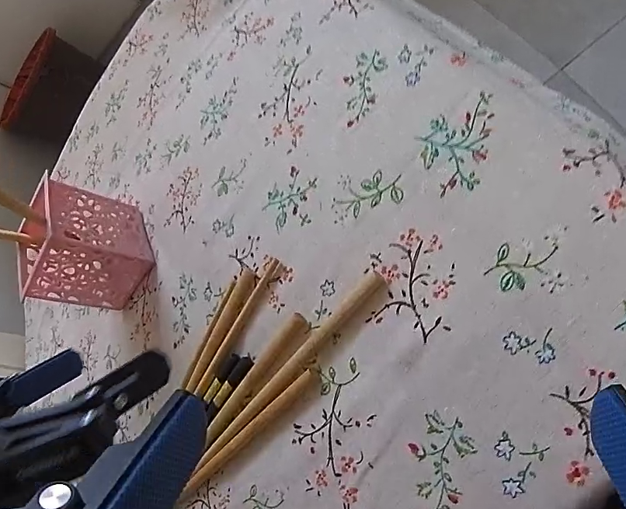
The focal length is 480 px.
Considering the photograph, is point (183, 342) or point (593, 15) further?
point (593, 15)

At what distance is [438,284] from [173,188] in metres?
0.254

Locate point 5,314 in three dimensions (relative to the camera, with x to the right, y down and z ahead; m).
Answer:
(-0.571, 0.103, 0.739)

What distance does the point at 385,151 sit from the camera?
256 millimetres

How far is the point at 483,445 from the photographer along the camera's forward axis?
0.189 meters

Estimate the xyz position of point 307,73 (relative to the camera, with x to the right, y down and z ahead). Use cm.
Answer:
(-0.7, -12.4, 31.4)

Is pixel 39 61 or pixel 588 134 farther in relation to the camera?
pixel 39 61

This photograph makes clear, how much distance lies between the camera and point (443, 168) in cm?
23.1

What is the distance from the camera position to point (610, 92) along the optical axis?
0.417 meters

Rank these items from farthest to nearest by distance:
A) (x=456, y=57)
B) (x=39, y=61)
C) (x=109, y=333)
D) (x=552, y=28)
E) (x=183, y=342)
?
(x=39, y=61)
(x=552, y=28)
(x=109, y=333)
(x=183, y=342)
(x=456, y=57)

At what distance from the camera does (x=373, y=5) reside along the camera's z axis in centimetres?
29.4

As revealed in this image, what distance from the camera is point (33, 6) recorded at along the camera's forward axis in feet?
3.125

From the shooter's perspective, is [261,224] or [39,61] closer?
[261,224]

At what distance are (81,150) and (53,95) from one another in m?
0.533

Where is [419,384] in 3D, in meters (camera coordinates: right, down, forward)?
(0.049, 0.061, 0.215)

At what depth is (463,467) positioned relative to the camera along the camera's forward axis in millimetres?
192

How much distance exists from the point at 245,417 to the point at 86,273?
18.1 centimetres

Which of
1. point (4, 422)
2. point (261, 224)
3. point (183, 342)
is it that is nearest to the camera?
point (4, 422)

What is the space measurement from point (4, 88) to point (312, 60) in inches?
47.44

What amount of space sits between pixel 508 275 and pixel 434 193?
58mm

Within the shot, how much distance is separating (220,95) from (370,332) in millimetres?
243

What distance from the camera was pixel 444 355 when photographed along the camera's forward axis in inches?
8.26

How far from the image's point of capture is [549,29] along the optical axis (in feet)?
1.557
